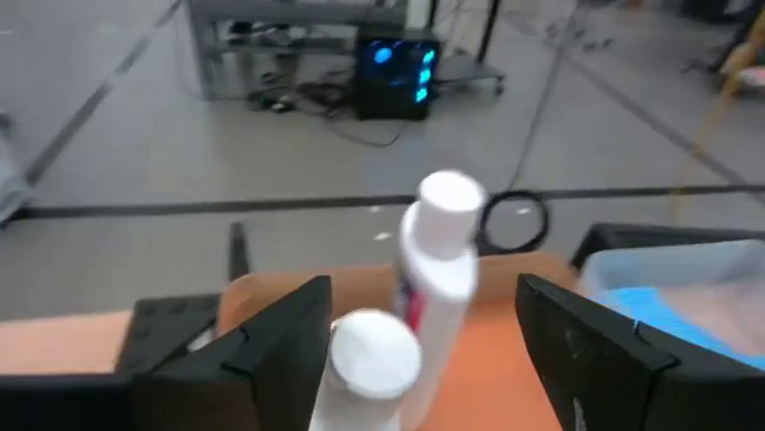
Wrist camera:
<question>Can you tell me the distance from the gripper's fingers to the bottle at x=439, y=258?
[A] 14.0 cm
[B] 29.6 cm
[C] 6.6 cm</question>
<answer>C</answer>
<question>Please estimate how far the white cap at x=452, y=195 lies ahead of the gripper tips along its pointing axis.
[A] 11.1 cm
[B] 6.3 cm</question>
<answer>B</answer>
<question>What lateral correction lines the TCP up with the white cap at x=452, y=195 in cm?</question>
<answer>Right 1.8 cm.</answer>
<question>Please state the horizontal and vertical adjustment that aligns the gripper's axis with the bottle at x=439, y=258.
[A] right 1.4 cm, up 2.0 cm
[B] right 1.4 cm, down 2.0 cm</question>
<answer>B</answer>
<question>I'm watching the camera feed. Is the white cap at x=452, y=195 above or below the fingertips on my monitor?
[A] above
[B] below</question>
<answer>A</answer>
